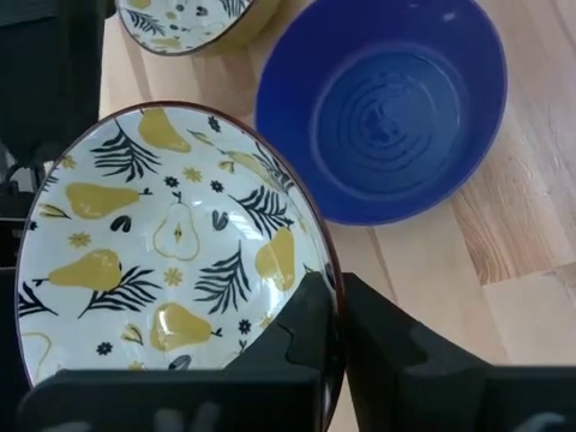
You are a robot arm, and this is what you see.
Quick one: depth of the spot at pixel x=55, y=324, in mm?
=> 142 millimetres
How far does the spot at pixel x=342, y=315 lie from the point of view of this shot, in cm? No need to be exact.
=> 9 centimetres
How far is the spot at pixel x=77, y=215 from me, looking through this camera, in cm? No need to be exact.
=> 14 centimetres
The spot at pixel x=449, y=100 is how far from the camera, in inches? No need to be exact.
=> 8 inches
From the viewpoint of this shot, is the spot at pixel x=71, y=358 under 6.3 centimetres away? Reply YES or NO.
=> NO
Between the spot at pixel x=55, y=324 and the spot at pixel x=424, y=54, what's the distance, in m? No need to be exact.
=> 0.21 metres
